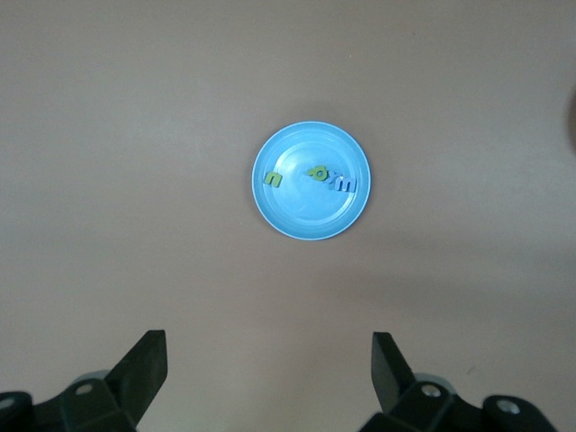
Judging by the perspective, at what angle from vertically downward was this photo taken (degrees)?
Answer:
7 degrees
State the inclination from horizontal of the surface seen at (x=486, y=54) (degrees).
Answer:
0 degrees
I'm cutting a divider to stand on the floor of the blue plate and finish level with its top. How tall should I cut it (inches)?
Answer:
0.8 inches
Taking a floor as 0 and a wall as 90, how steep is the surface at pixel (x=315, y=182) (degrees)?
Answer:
6 degrees
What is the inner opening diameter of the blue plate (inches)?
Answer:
7.4 inches
